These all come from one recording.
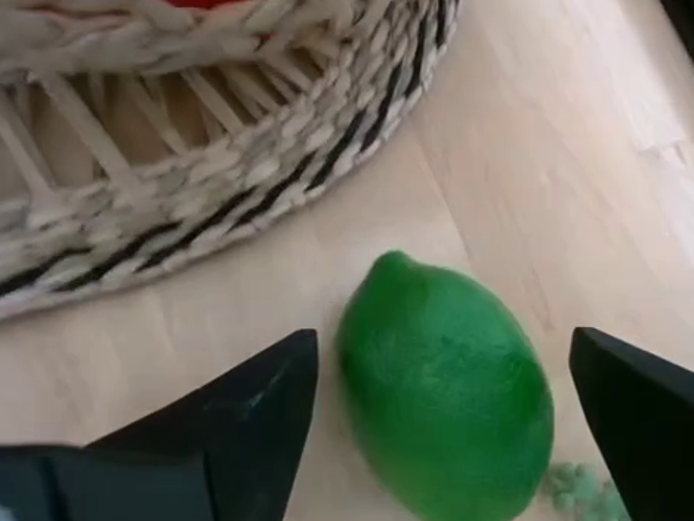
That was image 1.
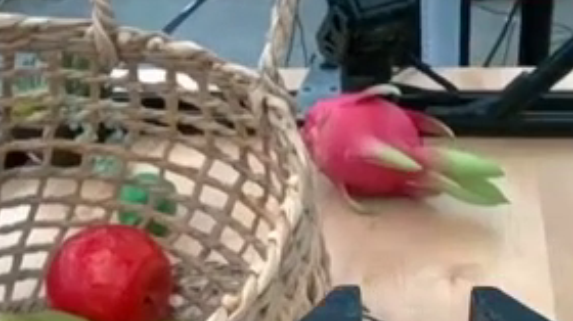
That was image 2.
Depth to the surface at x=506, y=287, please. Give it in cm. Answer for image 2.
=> 47.6
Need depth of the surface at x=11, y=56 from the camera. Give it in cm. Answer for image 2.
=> 39.7
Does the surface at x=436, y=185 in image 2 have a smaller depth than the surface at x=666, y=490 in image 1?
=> no
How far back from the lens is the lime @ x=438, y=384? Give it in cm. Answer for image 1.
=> 10.1
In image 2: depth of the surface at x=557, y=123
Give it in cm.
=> 64.5
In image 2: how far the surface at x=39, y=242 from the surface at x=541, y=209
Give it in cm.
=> 40.2
